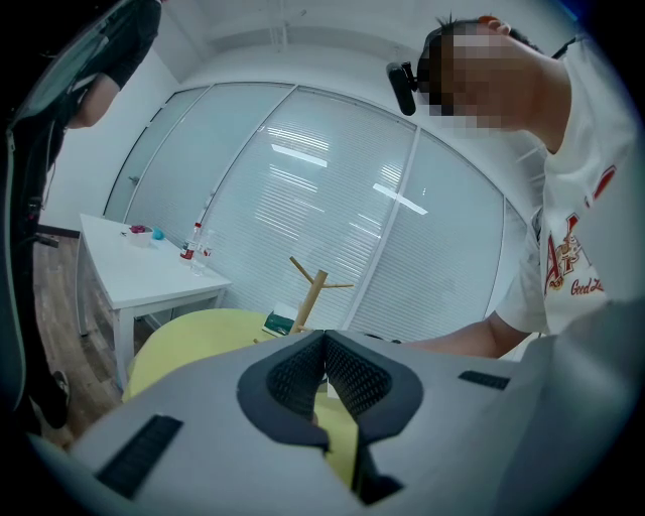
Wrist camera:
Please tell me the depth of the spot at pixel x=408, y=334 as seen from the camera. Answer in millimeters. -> ~834 mm
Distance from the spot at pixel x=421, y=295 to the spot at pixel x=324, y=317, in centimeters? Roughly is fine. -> ~62 cm
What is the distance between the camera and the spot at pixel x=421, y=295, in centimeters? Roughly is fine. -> ~85 cm
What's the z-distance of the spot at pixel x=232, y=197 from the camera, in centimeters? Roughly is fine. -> ~86 cm
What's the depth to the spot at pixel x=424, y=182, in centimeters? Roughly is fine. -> ~88 cm
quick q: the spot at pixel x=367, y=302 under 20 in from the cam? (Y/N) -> N
